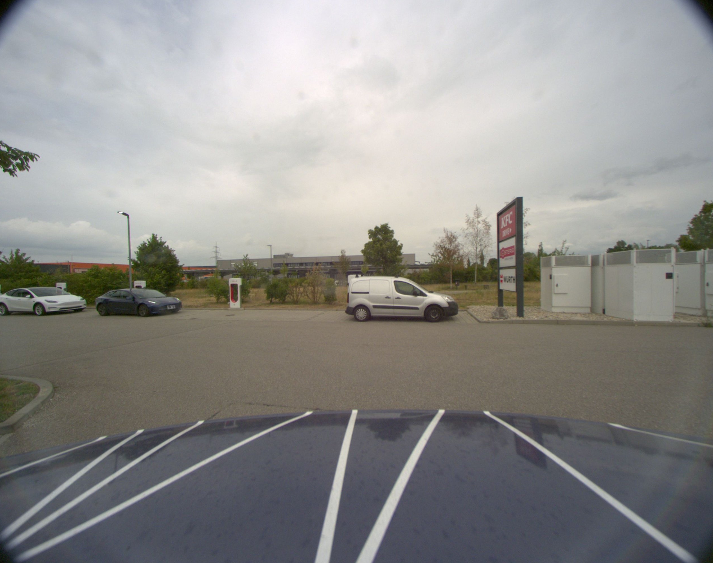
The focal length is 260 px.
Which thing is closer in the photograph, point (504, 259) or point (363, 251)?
point (504, 259)

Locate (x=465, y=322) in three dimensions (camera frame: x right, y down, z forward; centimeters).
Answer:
(431, 160, 1013)

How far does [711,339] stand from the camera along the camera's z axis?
674cm

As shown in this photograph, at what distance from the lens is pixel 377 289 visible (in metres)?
9.89

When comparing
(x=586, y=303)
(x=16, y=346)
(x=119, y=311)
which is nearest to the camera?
(x=16, y=346)

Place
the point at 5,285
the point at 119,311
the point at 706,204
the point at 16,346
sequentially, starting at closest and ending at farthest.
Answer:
the point at 16,346 < the point at 119,311 < the point at 706,204 < the point at 5,285

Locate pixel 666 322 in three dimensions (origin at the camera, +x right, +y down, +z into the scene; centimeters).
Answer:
(952, 126, 789)

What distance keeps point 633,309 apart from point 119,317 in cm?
2222

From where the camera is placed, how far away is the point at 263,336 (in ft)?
26.7

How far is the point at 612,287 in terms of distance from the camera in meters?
8.98

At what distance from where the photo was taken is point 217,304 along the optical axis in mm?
17429

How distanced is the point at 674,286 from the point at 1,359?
59.8ft

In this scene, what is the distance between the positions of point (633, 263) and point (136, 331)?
17179 millimetres

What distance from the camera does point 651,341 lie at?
6.60 metres

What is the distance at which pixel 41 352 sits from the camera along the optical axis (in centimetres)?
665

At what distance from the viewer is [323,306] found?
50.9ft

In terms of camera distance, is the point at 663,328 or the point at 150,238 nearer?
the point at 663,328

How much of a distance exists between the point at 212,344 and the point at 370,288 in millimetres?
5564

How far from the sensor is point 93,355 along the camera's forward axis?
6334 mm

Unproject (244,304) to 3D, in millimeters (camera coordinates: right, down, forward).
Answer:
(-7510, 1521, 17277)

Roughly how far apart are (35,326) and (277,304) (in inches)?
413

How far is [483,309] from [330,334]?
818 centimetres
